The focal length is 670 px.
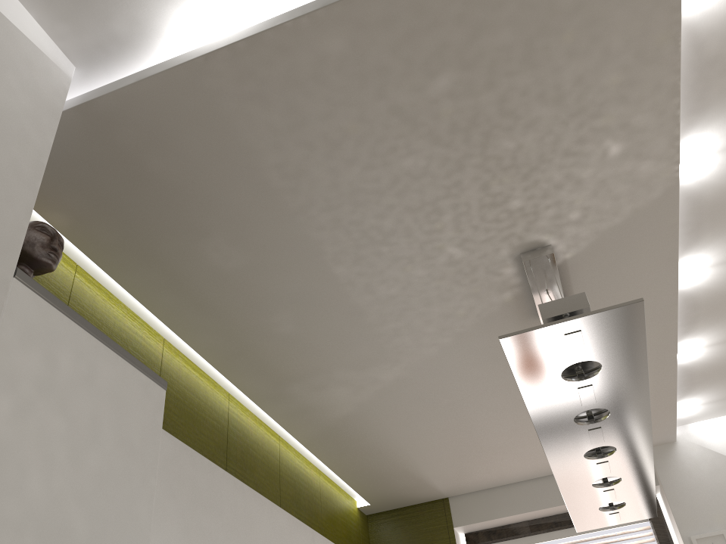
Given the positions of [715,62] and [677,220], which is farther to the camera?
[677,220]

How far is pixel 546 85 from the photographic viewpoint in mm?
1832

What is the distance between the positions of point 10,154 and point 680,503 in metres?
3.74

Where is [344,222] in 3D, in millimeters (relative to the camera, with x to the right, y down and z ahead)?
(-62, -163, 2186)

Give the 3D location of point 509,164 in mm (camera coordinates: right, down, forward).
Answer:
(449, -329, 2051)

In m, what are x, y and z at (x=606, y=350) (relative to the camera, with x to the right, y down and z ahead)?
(0.59, 0.19, 1.63)

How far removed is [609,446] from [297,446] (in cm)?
191

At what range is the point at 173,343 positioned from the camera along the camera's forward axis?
2723 millimetres

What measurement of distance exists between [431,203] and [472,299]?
59cm

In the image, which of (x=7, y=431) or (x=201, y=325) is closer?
(x=7, y=431)

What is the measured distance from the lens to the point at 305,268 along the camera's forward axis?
2.35 metres

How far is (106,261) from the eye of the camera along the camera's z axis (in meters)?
2.23

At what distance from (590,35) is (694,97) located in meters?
0.52

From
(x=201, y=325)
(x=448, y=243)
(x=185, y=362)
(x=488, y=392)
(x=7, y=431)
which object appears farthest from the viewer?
(x=488, y=392)

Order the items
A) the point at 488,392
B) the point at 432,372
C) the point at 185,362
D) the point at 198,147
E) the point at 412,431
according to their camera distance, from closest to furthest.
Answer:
the point at 198,147, the point at 185,362, the point at 432,372, the point at 488,392, the point at 412,431

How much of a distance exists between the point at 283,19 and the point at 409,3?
31 cm

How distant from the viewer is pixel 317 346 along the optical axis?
276 centimetres

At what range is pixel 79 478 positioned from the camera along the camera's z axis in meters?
1.34

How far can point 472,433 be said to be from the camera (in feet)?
11.7

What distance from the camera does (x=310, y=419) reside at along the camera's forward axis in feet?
10.7

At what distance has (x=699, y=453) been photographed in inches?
151

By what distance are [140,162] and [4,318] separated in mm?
755
